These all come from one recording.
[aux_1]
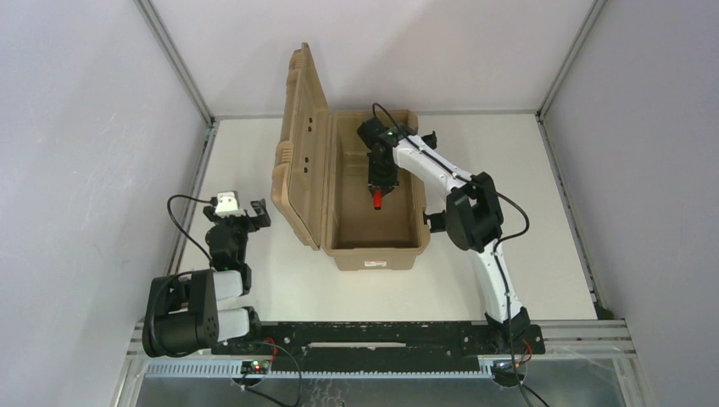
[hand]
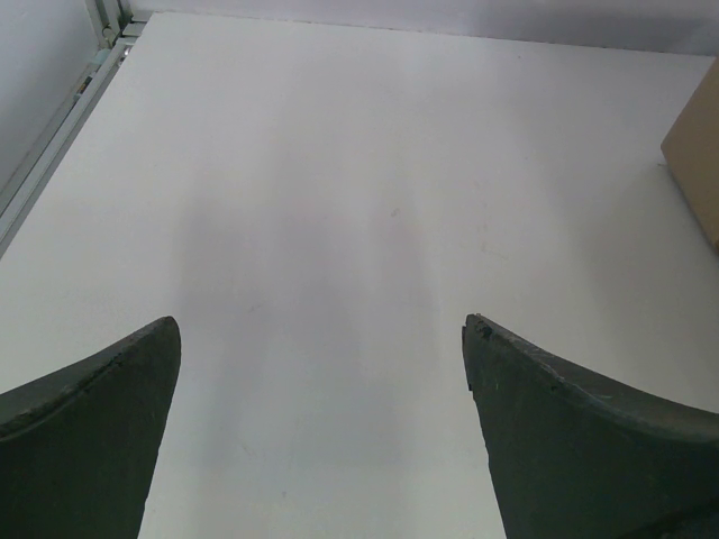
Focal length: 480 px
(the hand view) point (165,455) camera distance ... 20.5cm
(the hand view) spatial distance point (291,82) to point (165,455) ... 29.7cm
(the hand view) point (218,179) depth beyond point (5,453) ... 24.8cm
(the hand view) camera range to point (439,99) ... 39.3cm
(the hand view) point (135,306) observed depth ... 24.7cm
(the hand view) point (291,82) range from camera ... 38.7cm
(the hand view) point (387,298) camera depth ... 26.9cm
